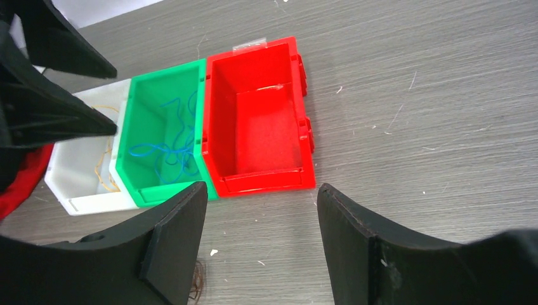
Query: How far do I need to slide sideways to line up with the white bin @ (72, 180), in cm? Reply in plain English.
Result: Measured sideways from the fingers, the position of the white bin @ (72, 180) is 28.2 cm to the left.
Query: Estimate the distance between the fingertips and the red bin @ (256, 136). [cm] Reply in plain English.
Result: The straight-line distance between the gripper tips and the red bin @ (256, 136) is 24.4 cm.
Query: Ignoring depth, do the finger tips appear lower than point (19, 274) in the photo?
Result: No.
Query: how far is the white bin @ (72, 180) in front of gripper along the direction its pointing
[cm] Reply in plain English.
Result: Moving straight along its axis, the tool tip reaches the level of the white bin @ (72, 180) after 14.8 cm.
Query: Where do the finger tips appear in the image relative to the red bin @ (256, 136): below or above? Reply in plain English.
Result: The finger tips appear below the red bin @ (256, 136) in the image.
